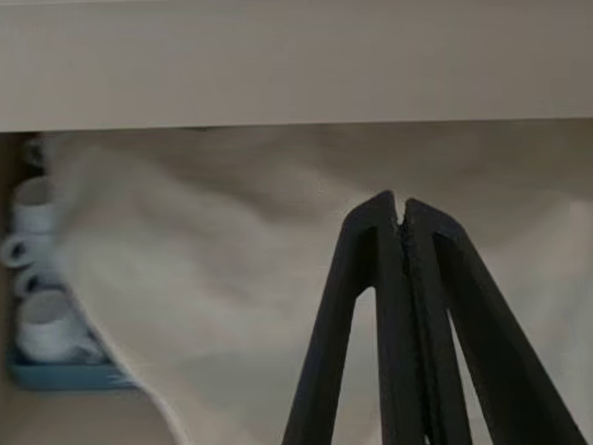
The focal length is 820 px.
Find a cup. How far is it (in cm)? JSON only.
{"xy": [56, 339], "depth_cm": 84.0}
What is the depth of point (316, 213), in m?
0.767
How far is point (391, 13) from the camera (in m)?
0.478
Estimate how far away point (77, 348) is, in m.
0.845
